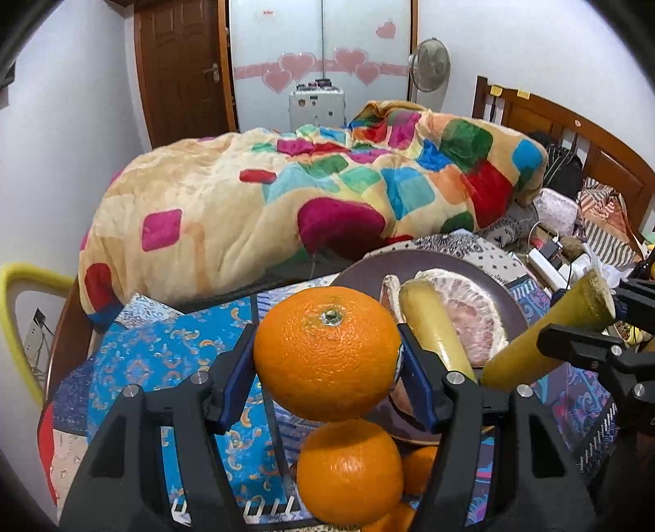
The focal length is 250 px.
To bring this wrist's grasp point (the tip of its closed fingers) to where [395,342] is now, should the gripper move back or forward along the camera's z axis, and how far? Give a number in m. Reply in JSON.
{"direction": "back", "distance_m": 0.038}

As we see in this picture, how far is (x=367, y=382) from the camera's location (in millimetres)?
81

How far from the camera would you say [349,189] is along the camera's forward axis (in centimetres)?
47.8

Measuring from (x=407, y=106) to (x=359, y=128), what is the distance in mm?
226

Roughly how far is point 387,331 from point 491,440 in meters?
0.147

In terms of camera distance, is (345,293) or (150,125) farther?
(150,125)

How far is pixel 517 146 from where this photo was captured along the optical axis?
1.430 ft

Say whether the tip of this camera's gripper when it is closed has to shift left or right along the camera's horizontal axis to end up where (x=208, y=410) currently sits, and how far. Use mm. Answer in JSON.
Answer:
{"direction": "left", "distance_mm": 37}

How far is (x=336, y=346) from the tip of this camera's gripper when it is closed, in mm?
47

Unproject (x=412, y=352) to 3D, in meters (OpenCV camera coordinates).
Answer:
(0.033, 0.035, 0.090)

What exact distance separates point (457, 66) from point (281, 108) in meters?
1.350

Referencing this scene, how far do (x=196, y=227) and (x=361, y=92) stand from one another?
1.871 metres

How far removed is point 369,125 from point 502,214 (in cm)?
68.8

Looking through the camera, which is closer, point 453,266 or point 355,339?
point 355,339

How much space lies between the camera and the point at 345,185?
1.605 feet

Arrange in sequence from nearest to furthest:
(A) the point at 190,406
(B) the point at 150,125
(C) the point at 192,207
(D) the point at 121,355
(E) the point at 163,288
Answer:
(A) the point at 190,406
(D) the point at 121,355
(E) the point at 163,288
(C) the point at 192,207
(B) the point at 150,125

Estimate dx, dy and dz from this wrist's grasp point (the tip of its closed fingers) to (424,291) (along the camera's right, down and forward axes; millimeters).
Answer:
(78, -13, 62)

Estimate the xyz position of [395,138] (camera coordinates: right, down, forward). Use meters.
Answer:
(0.229, -0.427, 0.762)

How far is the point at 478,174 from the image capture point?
525 millimetres

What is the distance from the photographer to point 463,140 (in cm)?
54.8

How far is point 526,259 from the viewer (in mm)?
546

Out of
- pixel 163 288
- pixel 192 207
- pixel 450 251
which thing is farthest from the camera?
pixel 192 207

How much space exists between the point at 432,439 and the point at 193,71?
2694mm

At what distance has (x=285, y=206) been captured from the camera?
38.9 centimetres

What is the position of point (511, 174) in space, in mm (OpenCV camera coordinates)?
(433, -211, 451)

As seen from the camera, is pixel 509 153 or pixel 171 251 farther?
pixel 509 153

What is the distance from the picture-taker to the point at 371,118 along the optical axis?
93.8cm
